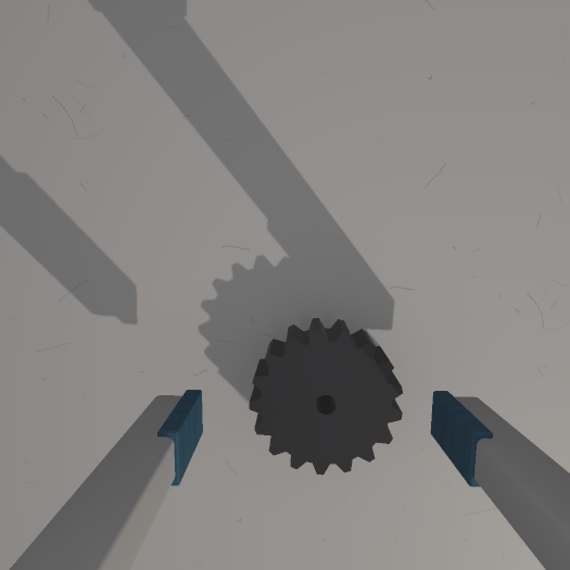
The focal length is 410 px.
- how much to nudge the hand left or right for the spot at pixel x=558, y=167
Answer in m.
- 0.083 metres right.
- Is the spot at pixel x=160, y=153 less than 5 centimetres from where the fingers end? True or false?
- False.
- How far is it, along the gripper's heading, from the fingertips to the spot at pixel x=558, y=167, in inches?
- 0.7 inches.
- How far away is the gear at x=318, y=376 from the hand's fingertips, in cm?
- 1.2 centimetres.
